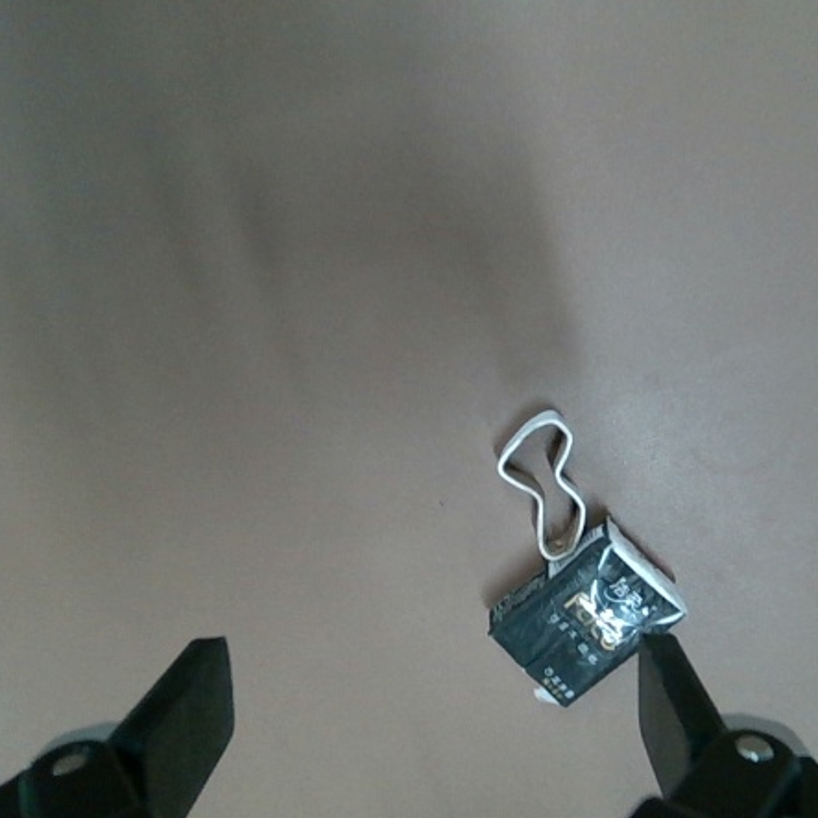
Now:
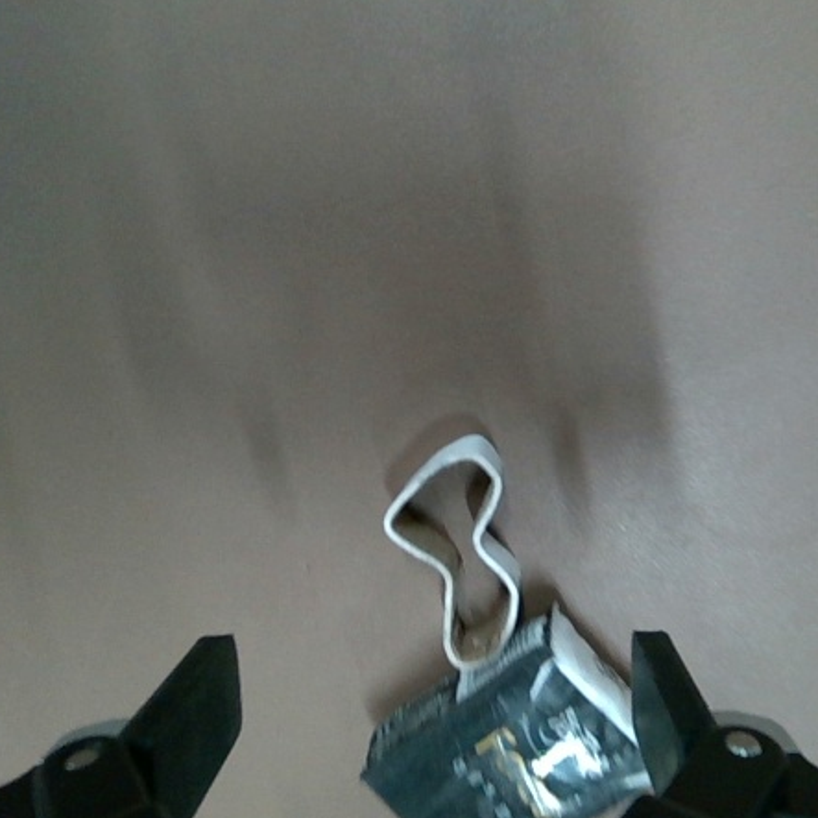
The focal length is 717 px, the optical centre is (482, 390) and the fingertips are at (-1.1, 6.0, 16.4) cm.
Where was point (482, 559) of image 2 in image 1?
[561, 487]
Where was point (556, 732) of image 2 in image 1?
[615, 593]
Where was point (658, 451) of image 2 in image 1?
[668, 414]
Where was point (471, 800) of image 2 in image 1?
[561, 640]
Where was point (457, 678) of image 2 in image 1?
[547, 566]
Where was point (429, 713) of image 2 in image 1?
[532, 588]
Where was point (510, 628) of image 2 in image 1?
[580, 531]
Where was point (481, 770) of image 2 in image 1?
[567, 620]
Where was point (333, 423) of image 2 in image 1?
[457, 408]
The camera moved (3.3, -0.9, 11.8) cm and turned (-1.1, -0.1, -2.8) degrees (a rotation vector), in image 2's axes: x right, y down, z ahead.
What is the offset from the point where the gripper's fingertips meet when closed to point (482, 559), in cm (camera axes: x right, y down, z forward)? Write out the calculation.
Same point in image 1: (561, 487)
Lens distortion: small
With the camera's turn undone = (561, 487) rotated by (1.1, 0.1, 2.8) degrees = (558, 477)
Parallax in y = 477 - 559 = -82 px
Pixels from centre = 477 - 390 = 87 px
Depth = (focal length * move down - pixels from centre * move ahead) / parallax = (717 * (-0.9) - 87 * 11.8) / (-82) = (-645.3 - 1026.6) / (-82) = -1671.9 / (-82) = 20.4 cm
Right of the camera = (x - centre x) * depth / focal length = (482 - 482) * 20.4 / 717 = 0.0 cm
Down from the camera = (y - centre y) * depth / focal length = (559 - 390) * 20.4 / 717 = 4.8 cm
Offset = (right, down, depth) - fingertips = (0.0, 4.8, 20.4) - (-1.1, 6.0, 16.4) = (1.1, -1.2, 4.0) cm
Between the fingers? no
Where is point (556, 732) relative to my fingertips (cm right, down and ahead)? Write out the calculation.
Same point in image 1: (615, 593)
Lens distortion: small
With the camera's turn undone = (615, 593) rotated by (1.1, 0.1, 2.8) degrees = (606, 585)
Parallax in y = 585 - 732 = -147 px
Pixels from centre = 585 - 390 = 195 px
Depth = (focal length * move down - pixels from centre * move ahead) / parallax = (717 * (-0.9) - 195 * 11.8) / (-147) = (-645.3 - 2301) / (-147) = -2946.3 / (-147) = 20.0 cm
Right of the camera = (x - centre x) * depth / focal length = (556 - 482) * 20.0 / 717 = 2.1 cm
Down from the camera = (y - centre y) * depth / focal length = (732 - 390) * 20.0 / 717 = 9.5 cm
Offset = (right, down, depth) - fingertips = (2.1, 9.5, 20.0) - (-1.1, 6.0, 16.4) = (3.2, 3.5, 3.6) cm
Between the fingers? no
